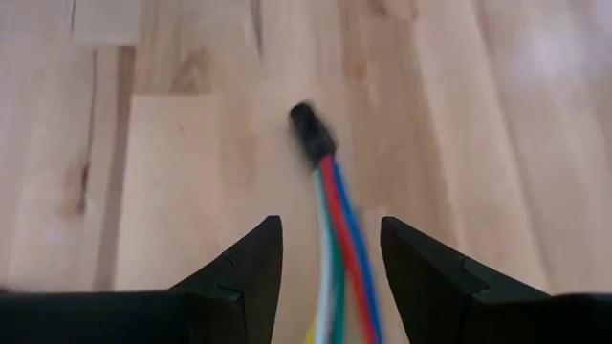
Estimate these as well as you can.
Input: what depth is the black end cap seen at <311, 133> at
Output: 16.8 cm.
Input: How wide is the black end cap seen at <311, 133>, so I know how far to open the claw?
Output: 1.7 cm.
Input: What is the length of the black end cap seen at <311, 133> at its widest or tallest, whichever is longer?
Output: 3.3 cm.
